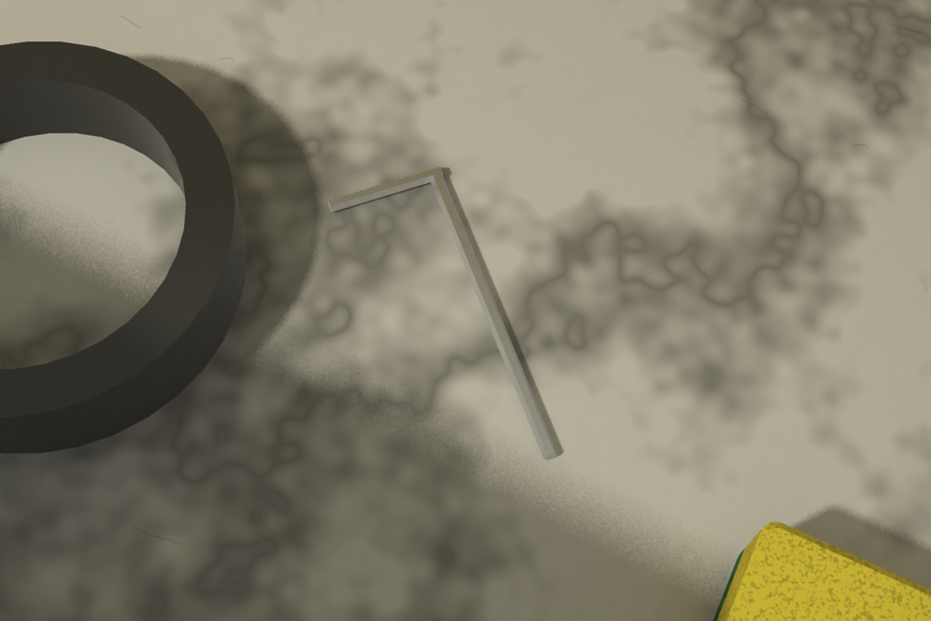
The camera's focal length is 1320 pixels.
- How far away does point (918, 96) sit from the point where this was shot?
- 35.6 cm
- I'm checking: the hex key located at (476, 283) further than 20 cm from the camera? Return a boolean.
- true
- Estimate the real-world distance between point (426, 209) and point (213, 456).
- 8.2 cm
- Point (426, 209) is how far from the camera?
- 33.7 cm
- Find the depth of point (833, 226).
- 33.8 cm
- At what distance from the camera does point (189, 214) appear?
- 30.7 cm
